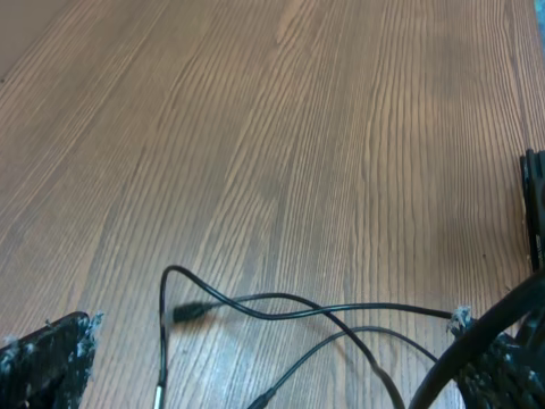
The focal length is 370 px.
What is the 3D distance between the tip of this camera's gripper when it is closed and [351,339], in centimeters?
30.2

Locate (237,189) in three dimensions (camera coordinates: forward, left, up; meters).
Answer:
(0.456, 0.042, 0.019)

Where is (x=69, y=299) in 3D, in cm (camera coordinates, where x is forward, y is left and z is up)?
(38.7, 21.2, -9.9)

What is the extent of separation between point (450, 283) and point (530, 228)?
0.125 metres

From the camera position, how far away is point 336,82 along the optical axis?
0.548 m

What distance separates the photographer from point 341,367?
35.6cm

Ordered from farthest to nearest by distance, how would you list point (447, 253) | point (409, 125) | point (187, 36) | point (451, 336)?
point (187, 36)
point (409, 125)
point (447, 253)
point (451, 336)

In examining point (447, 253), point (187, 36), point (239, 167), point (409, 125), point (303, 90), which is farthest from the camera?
point (187, 36)

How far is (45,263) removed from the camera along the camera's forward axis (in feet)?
1.336

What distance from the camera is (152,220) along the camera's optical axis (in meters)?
0.433

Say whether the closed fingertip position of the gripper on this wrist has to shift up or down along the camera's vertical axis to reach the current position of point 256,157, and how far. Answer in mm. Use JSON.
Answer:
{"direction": "up", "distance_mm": 95}

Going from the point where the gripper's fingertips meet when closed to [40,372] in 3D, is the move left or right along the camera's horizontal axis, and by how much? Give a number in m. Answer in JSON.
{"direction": "left", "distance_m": 0.047}

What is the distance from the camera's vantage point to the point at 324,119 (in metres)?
0.511

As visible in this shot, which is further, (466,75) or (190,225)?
(466,75)

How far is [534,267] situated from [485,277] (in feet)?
0.186

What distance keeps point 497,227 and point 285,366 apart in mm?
295

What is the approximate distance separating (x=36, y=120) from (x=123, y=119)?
119 mm

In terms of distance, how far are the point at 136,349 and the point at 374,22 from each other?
60.2 cm

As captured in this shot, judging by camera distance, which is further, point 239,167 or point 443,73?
point 443,73

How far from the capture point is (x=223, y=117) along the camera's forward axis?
513 millimetres

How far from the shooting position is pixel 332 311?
15.04 inches

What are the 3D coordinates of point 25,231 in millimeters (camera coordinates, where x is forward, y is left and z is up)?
(427, 285, -31)

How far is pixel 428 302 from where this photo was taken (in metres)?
0.387

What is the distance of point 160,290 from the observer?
0.392 m

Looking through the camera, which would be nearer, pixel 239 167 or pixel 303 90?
pixel 239 167

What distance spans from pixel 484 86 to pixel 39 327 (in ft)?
2.145

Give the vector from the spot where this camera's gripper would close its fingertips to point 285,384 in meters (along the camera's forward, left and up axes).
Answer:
(0.253, -0.012, -0.137)
